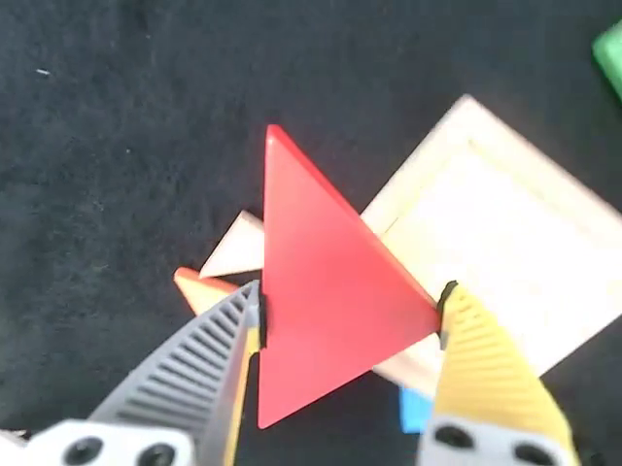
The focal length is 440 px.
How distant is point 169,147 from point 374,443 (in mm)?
192

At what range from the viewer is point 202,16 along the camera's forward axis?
0.492 ft

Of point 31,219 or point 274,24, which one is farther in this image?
point 31,219

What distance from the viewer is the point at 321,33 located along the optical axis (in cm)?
15.2

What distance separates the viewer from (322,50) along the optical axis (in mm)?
154

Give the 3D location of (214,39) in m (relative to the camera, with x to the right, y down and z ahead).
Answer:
(-0.030, -0.065, 0.153)

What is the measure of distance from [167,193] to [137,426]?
0.380 ft

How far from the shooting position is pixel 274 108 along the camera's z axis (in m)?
0.164

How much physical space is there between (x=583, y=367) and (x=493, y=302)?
6.5 cm

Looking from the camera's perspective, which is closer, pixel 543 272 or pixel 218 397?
pixel 218 397

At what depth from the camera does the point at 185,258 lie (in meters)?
0.194

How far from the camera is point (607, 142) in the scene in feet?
0.546

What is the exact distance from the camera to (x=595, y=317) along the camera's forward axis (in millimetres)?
203

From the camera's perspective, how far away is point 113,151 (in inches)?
6.80

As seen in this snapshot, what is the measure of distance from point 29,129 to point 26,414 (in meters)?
0.165

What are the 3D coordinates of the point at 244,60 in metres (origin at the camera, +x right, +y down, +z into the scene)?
(-0.020, -0.059, 0.156)

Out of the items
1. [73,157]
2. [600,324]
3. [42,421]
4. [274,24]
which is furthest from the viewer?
[42,421]
